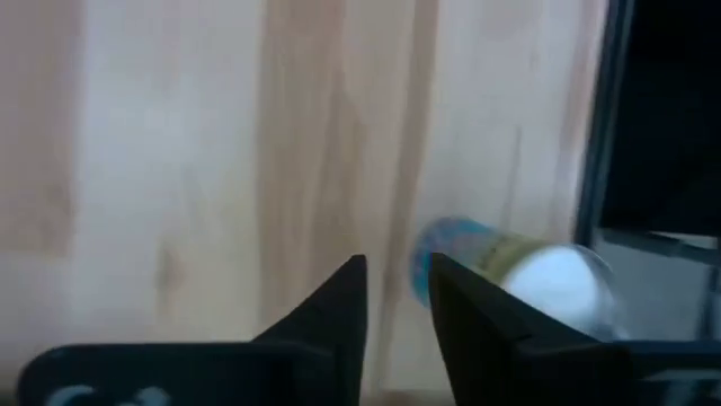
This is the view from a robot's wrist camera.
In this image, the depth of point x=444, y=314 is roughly 3.5 inches.
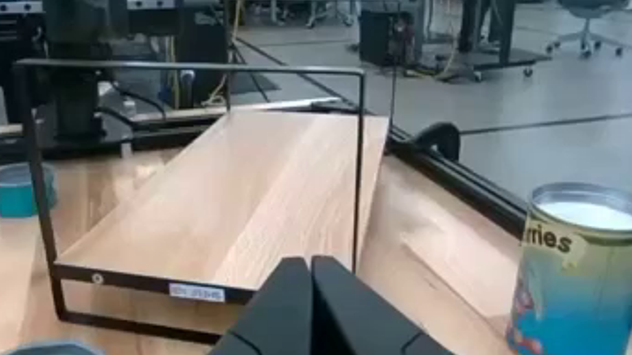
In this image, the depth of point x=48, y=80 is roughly 27.8 inches.
